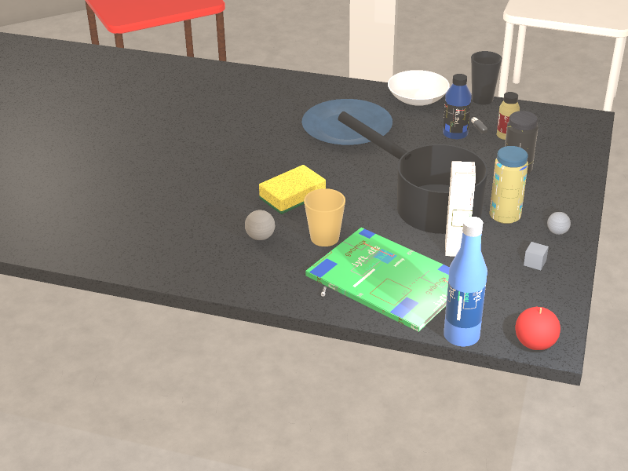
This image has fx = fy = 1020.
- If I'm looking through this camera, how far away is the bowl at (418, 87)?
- 2.38 m
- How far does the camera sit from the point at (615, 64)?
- 3.55 m
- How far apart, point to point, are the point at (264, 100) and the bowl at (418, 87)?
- 0.36 m
